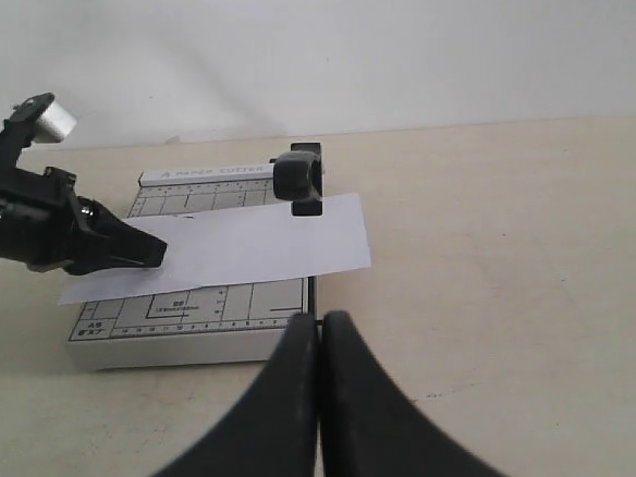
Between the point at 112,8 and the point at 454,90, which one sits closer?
the point at 112,8

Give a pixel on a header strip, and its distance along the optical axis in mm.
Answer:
(209, 173), 562 mm

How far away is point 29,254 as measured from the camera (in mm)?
355

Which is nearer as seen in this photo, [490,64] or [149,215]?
[149,215]

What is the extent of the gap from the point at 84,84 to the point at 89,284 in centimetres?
32.7

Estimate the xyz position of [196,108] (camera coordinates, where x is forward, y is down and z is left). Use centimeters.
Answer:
(67.8, -16.6, 15.5)

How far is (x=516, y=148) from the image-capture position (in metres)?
0.630

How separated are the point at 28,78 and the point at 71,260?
405 mm

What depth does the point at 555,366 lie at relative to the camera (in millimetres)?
394

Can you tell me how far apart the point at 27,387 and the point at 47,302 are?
9.4cm

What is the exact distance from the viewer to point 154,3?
1.935ft

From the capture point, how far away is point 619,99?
2.131 ft

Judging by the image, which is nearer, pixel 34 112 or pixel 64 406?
pixel 34 112

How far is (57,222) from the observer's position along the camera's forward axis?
361 millimetres

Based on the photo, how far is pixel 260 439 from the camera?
0.236ft

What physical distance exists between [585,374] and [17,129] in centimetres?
42.0

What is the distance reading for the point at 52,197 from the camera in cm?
35.6

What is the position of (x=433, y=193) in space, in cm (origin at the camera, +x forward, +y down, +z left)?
(57.4, -4.9, -12.5)
